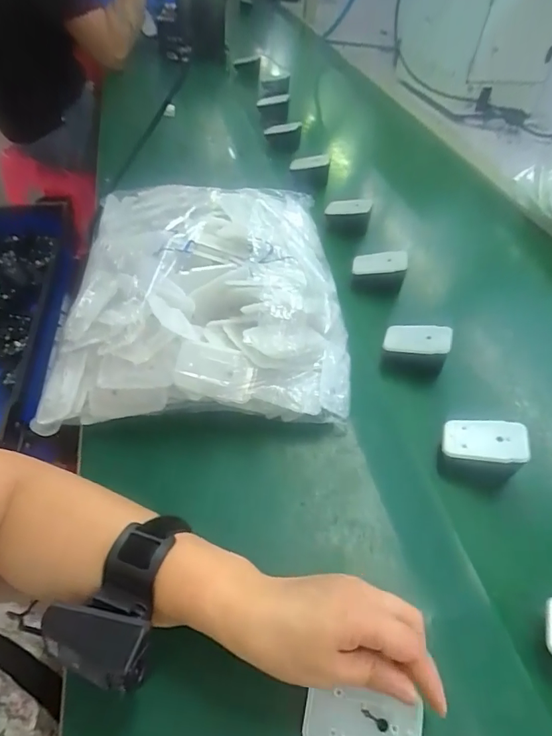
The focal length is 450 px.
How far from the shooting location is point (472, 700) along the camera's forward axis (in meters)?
0.289

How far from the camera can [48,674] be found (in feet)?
1.262

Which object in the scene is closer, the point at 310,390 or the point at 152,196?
the point at 310,390

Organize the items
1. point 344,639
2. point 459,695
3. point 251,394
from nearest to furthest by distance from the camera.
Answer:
point 344,639, point 459,695, point 251,394

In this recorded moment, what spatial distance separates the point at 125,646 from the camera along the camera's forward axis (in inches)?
9.76

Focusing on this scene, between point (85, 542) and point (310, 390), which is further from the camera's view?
point (310, 390)

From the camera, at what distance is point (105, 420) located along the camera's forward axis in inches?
15.64

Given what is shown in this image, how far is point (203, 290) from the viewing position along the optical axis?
43.2 centimetres

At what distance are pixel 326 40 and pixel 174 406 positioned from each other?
119.6 centimetres

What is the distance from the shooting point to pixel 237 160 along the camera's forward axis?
33.74 inches

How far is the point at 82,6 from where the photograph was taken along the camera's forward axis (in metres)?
0.855

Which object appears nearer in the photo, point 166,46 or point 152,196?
point 152,196

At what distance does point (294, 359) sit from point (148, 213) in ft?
0.731

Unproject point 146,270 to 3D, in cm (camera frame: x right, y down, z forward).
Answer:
(-11.7, -8.9, 40.7)

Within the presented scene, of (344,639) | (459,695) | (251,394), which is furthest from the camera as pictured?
(251,394)

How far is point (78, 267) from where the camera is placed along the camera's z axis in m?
0.851

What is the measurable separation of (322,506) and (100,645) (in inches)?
7.39

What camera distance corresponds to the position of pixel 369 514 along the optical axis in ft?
1.198

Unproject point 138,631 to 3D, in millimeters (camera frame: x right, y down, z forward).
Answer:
(-77, 149, 253)

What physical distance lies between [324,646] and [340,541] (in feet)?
0.354

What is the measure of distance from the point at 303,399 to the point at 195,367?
10.1cm

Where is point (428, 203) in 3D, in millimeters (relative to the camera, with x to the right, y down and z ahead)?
(420, -451, 1233)

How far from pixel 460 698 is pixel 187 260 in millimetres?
398
